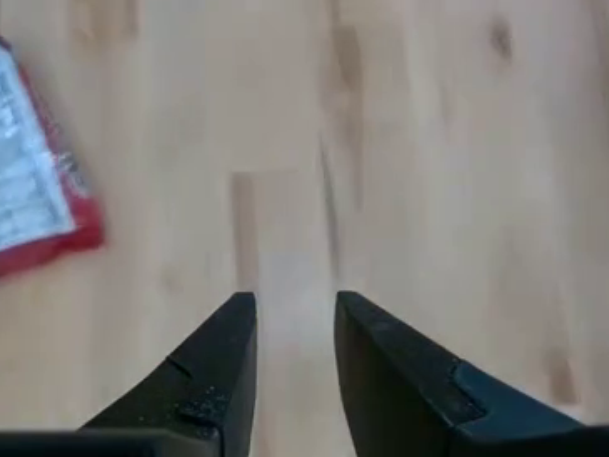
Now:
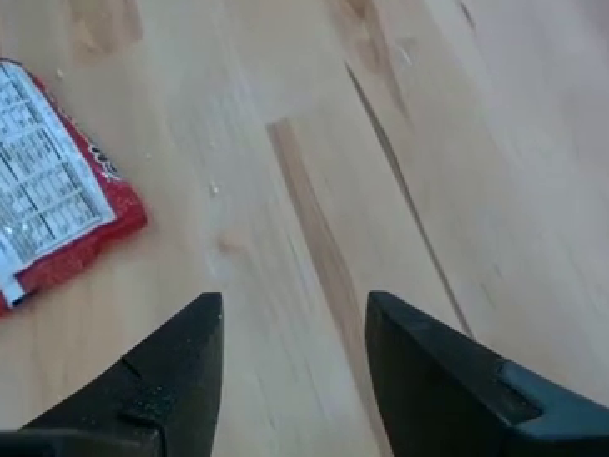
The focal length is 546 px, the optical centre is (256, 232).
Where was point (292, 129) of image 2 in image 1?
[253, 184]
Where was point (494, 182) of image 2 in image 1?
[416, 291]
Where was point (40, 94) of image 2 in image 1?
[24, 90]
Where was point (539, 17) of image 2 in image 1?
[511, 136]
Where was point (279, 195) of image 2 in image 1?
[226, 246]
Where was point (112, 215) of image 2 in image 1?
[72, 226]
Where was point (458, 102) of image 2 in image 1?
[409, 202]
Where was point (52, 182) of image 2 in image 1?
[20, 186]
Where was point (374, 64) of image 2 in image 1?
[345, 138]
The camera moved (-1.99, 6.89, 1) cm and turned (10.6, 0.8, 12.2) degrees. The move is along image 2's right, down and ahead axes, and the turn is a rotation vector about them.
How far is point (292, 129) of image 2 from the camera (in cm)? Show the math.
Match in image 1: (253, 184)
Lens distortion: small
Corrected for the turn = (253, 184) rotated by (-10.6, -0.8, -12.2) degrees = (246, 287)
Shift in y = 287 - 129 = 158 px
Pixels from centre = 287 - 232 = 55 px
Depth = (focal length * move down - pixels from centre * move ahead) / shift = (546 * 6.89 - 55 * 1) / 158 = (3761.94 - 55) / 158 = 3706.94 / 158 = 23.5 cm
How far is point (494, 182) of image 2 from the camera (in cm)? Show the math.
Match in image 1: (416, 291)
Lens distortion: small
Corrected for the turn = (416, 291) rotated by (-10.6, -0.8, -12.2) degrees = (433, 359)
Shift in y = 359 - 182 = 177 px
Pixels from centre = 359 - 232 = 127 px
Depth = (focal length * move down - pixels from centre * move ahead) / shift = (546 * 6.89 - 127 * 1) / 177 = (3761.94 - 127) / 177 = 3634.94 / 177 = 20.5 cm
